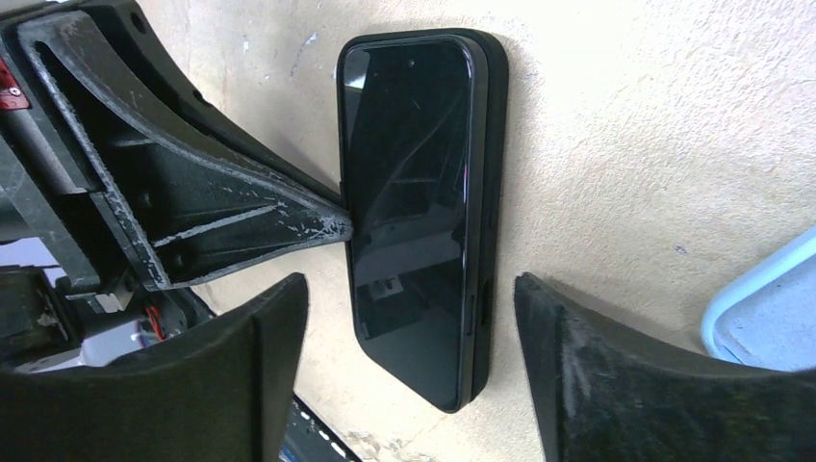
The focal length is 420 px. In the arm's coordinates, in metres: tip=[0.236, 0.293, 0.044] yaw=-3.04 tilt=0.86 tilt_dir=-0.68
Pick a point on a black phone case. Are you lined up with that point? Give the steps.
Black phone case: at (477, 370)
Going straight down, the gripper lands at: (438, 266)
Error right in the picture ≈ 0.015 m
Error up in the picture ≈ -0.046 m
Picture right, in the arm's axes = (cos(yaw), sin(yaw)) = (cos(-3.04), sin(-3.04)) = (-0.995, -0.101)
Picture up, in the arm's axes = (-sin(yaw), cos(yaw)) = (0.101, -0.995)
Move = error right · picture right + error up · picture up = 0.015 · (-0.995, -0.101) + (-0.046) · (0.101, -0.995) = (-0.020, 0.044) m
New position = tip + move = (0.236, 0.293) + (-0.020, 0.044) = (0.216, 0.337) m
Distance to move = √((-0.020)² + 0.044²) = 0.048 m
Lined up (within 0.02 m)? 0.048 ≥ 0.02, so no
